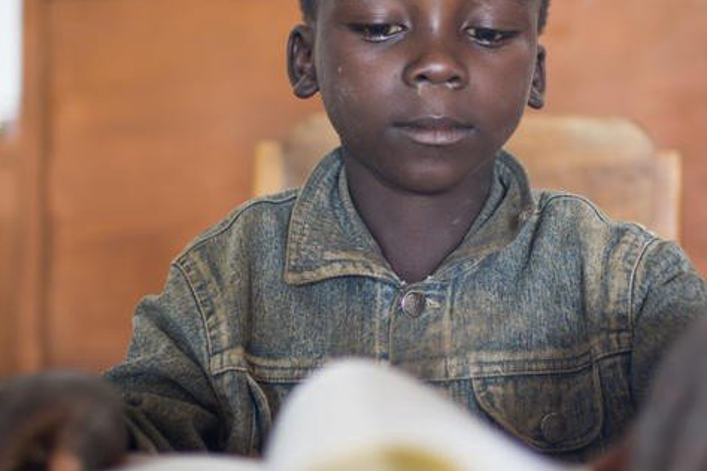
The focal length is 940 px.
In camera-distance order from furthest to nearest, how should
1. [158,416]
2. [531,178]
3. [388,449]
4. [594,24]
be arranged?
1. [594,24]
2. [531,178]
3. [158,416]
4. [388,449]

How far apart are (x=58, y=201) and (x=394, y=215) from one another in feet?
2.96

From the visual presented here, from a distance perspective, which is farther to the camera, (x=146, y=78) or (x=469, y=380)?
(x=146, y=78)

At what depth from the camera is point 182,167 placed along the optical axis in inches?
55.2

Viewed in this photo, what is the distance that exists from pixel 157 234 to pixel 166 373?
0.83m

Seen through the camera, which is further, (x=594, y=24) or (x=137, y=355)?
(x=594, y=24)

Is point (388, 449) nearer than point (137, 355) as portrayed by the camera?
Yes

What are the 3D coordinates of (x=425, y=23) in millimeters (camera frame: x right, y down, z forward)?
(48, -140, 616)

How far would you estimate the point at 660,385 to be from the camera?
313 millimetres

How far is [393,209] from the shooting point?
70 centimetres

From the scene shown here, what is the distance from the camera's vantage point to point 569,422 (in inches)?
25.1

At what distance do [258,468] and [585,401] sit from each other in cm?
34

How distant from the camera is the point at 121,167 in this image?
4.70 feet

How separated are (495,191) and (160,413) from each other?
30cm

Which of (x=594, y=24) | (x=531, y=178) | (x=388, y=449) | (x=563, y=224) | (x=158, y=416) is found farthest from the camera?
(x=594, y=24)

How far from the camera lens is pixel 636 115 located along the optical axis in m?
1.21

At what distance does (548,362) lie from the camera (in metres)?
0.65

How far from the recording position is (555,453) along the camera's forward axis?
63 cm

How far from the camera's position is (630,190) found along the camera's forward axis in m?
0.84

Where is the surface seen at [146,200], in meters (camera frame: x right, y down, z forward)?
(-0.31, -0.05, 1.42)

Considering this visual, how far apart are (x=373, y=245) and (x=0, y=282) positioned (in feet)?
3.28

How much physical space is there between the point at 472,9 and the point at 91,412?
38cm

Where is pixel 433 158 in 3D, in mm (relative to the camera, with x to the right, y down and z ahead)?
(55, -52, 637)
